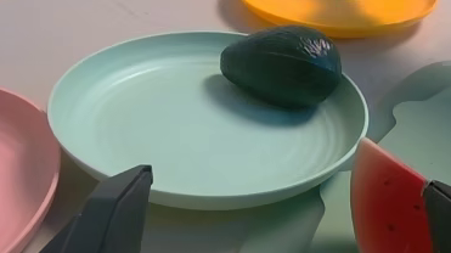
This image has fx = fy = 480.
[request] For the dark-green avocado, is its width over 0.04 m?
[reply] Yes
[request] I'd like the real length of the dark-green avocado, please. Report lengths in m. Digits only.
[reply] 0.082
